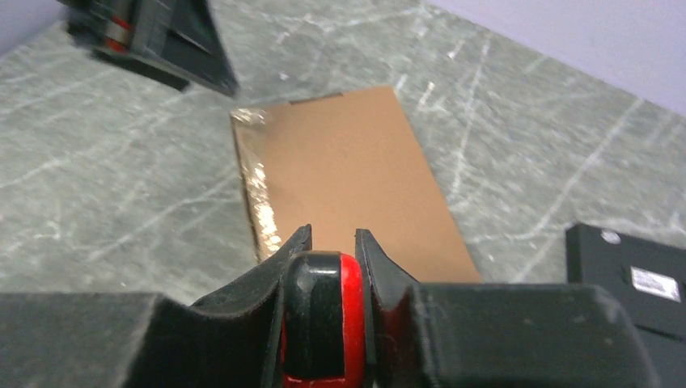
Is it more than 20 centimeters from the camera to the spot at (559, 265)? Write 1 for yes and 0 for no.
1
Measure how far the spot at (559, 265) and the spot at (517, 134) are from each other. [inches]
7.0 inches
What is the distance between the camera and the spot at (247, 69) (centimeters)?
48.2 centimeters
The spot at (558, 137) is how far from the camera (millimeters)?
473 millimeters
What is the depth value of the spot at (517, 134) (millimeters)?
469 millimeters
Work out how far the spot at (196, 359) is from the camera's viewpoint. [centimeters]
4.2 centimeters
